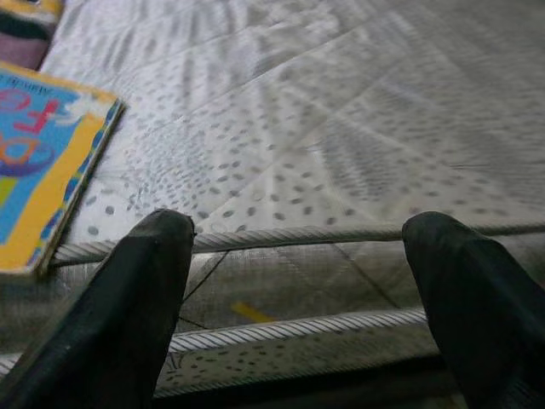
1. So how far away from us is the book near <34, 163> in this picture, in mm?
232 mm.
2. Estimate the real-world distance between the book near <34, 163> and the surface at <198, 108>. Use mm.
141 mm.
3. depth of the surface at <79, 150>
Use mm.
254 mm.
